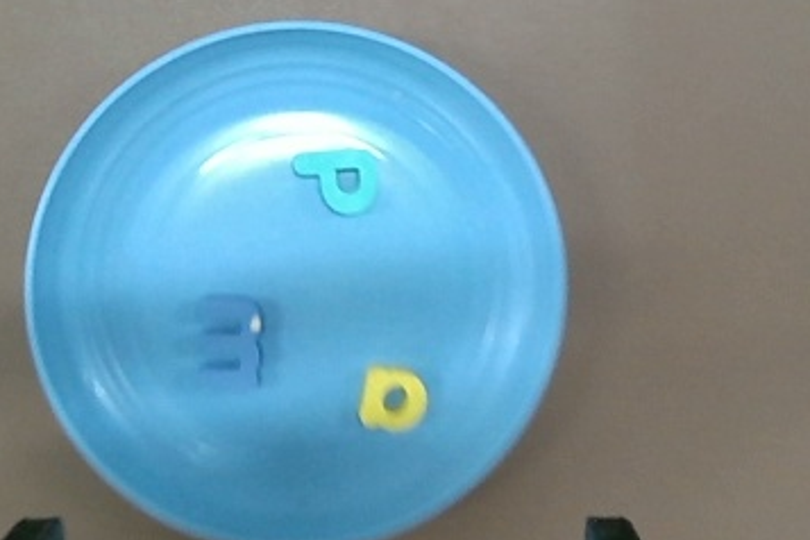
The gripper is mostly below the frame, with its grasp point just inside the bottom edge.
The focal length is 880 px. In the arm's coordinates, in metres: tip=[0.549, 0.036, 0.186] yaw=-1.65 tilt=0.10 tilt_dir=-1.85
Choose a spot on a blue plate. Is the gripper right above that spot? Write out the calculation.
Blue plate: pixel (298, 280)
Spot straight below the gripper: (313, 316)
Offset right in the image ≈ -0.005 m
Offset up in the image ≈ 0.014 m
Image right, in the arm's axes = (cos(yaw), sin(yaw)) = (cos(-1.65), sin(-1.65)) = (-0.079, -0.997)
Image up, in the arm's axes = (-sin(yaw), cos(yaw)) = (0.997, -0.079)
Move = offset right × image right + offset up × image up = -0.005 × (-0.079, -0.997) + 0.014 × (0.997, -0.079) = (0.014, 0.004) m
Target = tip + move = (0.549, 0.036) + (0.014, 0.004) = (0.563, 0.040) m
Length of the move = √(0.014² + 0.004²) = 0.015 m
Lined up (within 0.02 m)? 0.015 < 0.02, so yes
